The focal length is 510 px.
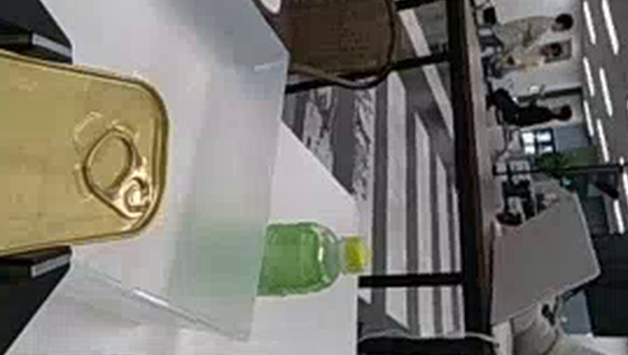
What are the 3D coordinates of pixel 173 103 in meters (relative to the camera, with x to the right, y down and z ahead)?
(-0.127, -0.067, 0.448)

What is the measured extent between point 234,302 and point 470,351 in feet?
2.858

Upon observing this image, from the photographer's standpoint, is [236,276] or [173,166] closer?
[236,276]

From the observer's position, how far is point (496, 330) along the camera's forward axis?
3.619 feet

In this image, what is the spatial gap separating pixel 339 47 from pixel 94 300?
51.56 inches

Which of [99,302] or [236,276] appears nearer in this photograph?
[99,302]

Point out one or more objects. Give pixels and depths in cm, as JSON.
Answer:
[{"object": "can", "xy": [8, 150], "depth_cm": 13.1}]

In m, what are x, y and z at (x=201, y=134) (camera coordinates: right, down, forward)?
(-0.107, -0.041, 0.473)

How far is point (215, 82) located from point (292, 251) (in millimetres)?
195

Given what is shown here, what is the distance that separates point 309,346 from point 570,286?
593mm

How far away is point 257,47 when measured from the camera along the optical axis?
0.473 meters

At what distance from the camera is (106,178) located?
0.163 meters

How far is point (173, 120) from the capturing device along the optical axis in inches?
17.55

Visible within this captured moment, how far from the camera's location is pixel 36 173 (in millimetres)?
139

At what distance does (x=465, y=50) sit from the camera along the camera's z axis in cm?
150.7

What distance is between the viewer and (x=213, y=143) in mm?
468

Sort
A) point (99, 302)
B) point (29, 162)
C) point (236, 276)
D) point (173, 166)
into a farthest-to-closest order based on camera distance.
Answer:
point (173, 166) > point (236, 276) > point (99, 302) > point (29, 162)

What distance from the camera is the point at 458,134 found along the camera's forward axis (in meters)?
1.368
